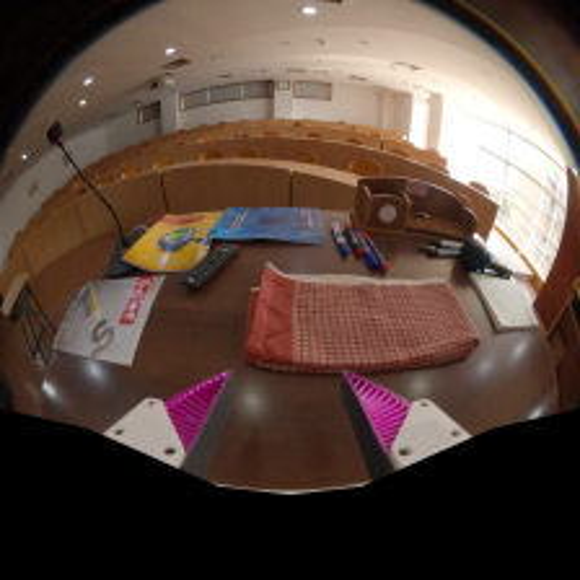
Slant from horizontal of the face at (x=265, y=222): 2 degrees
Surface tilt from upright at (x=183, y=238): 87 degrees
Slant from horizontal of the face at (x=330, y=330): 2 degrees
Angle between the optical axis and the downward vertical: 47 degrees
